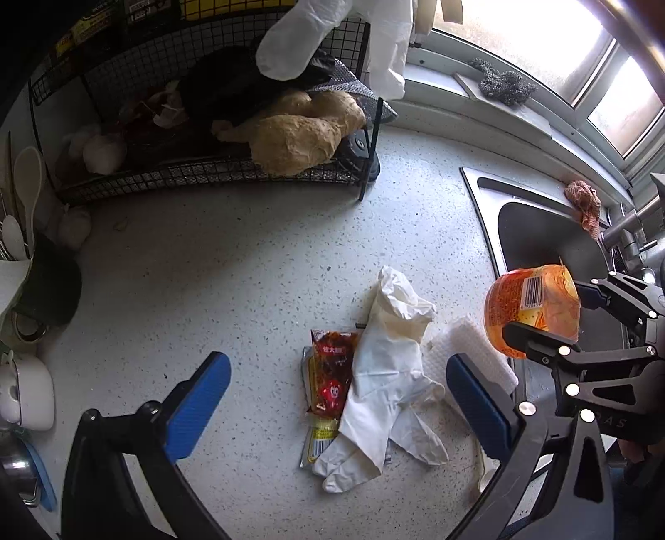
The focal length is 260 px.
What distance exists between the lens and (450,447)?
16.3cm

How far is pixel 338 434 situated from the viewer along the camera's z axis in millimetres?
158

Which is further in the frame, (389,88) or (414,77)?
(414,77)

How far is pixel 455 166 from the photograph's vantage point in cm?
28.5

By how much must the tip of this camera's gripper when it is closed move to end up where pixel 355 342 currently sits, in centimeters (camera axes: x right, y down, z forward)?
(1.4, 1.3, 5.1)

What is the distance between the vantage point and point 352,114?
0.154m

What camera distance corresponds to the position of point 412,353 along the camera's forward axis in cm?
17.6

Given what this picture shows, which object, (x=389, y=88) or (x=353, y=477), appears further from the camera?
(x=353, y=477)

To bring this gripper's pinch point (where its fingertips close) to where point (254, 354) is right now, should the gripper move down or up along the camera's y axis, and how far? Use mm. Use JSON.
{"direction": "down", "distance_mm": 24}

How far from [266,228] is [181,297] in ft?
0.317

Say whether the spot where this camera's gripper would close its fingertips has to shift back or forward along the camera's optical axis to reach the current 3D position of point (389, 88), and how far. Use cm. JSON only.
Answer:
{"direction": "back", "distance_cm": 4.0}

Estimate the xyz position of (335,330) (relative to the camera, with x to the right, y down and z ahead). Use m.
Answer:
(-0.001, 0.041, 0.191)

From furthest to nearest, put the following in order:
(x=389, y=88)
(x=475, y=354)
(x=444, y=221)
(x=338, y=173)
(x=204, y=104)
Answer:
(x=444, y=221)
(x=338, y=173)
(x=475, y=354)
(x=204, y=104)
(x=389, y=88)

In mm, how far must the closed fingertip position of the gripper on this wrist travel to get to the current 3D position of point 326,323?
62

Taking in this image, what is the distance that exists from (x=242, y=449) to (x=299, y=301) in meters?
0.128

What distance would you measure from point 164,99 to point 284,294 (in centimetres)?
21.5

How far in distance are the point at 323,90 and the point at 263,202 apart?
4.61 inches

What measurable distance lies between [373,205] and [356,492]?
10.17 inches

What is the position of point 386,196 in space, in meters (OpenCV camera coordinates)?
(0.051, -0.083, 0.246)

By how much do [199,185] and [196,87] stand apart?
110 mm

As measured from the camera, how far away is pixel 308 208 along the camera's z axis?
22.7 centimetres

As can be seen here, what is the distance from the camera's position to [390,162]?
266mm

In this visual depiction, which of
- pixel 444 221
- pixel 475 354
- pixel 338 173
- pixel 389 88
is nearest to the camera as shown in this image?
pixel 389 88

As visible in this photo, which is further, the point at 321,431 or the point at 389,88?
the point at 321,431

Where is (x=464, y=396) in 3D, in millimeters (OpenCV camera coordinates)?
(52, 49, 85)

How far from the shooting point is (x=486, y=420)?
6.6 centimetres

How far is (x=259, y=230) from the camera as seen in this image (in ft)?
0.698
